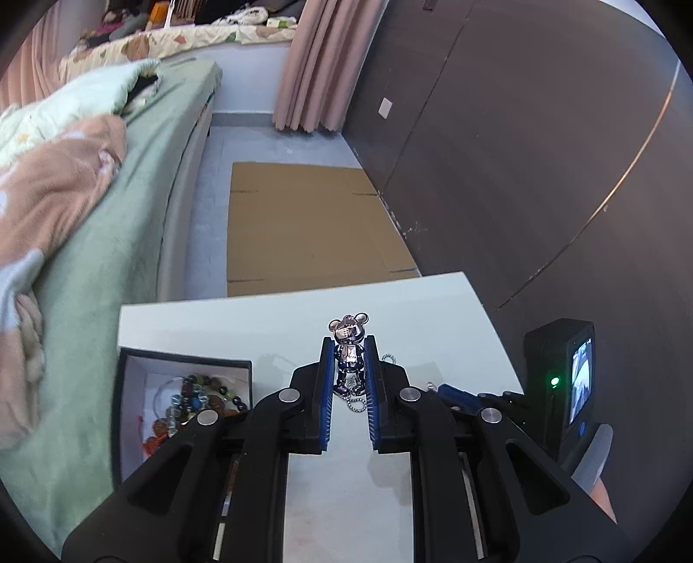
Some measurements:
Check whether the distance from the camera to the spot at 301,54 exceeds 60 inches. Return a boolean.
False
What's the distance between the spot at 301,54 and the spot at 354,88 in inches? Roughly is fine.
~18 inches
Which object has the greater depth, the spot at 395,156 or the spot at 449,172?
The spot at 395,156
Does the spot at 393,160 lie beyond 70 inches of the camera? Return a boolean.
False
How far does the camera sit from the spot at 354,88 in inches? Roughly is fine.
~53 inches
